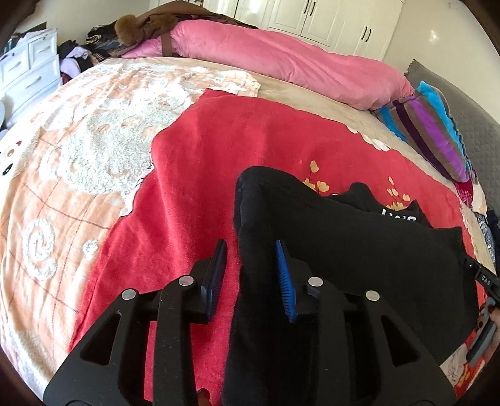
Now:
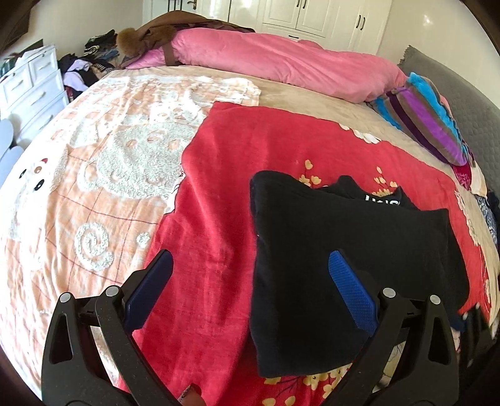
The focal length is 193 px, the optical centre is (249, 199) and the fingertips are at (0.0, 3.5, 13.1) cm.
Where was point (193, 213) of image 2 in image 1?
[154, 220]
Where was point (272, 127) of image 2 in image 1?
[272, 119]
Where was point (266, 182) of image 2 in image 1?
[259, 183]
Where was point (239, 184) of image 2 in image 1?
[221, 183]
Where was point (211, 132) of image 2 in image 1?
[195, 116]
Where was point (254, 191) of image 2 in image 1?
[242, 195]
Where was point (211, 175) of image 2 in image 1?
[186, 168]
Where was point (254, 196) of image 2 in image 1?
[240, 202]
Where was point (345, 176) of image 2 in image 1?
[358, 184]
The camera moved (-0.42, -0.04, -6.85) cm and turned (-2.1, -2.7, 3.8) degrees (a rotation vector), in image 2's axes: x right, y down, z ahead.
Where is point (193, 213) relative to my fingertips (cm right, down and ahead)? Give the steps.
Match in image 1: (154, 220)
Lens distortion: too large to triangulate
Depth ≈ 21.1 cm
Right of the camera ≈ -6.4 cm
Down from the camera ≈ 1.7 cm
Offset = (right, down, depth) − fingertips = (-6.4, 1.7, 21.1) − (0.0, 3.5, 13.1) = (-6.4, -1.8, 8.0) cm
Would the fingertips close on that exact spot? no
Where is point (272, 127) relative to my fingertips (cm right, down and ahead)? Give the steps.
Match in image 1: (272, 119)
Lens distortion: small
With the camera's turn undone = (272, 119) rotated by (2.1, 2.7, -3.8) degrees = (276, 108)
Disparity in y = 108 − 127 = -19 px
Pixels from centre = 108 − 199 = -91 px
Depth = (focal length × move down − pixels from centre × move ahead) ÷ disparity = (193 × (-0.04) − (-91) × (-6.85)) ÷ (-19) = (-7.72 − 623.35) ÷ (-19) = -631.07 ÷ (-19) = 33.2 cm
Right of the camera ≈ 4.2 cm
Down from the camera ≈ -13.0 cm
Offset = (right, down, depth) − fingertips = (4.2, -13.0, 33.2) − (0.0, 3.5, 13.1) = (4.2, -16.5, 20.1) cm
Would the fingertips close on that exact spot? no
